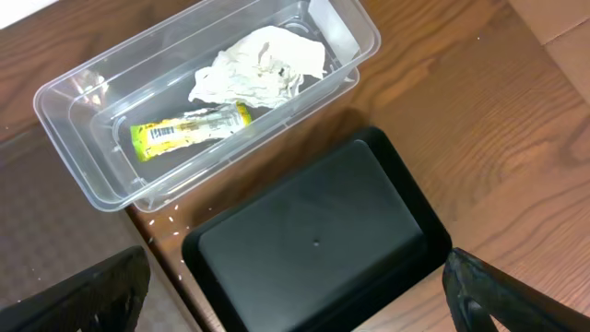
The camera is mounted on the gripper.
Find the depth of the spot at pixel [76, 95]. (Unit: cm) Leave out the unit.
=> 29.1
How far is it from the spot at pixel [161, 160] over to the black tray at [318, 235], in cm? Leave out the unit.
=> 21.2
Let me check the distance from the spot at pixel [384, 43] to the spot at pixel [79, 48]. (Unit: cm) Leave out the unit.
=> 40.3
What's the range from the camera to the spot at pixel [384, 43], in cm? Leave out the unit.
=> 41.8
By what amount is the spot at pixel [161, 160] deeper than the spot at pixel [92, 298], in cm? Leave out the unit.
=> 29.0
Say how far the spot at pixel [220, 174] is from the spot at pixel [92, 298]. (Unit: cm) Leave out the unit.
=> 30.5
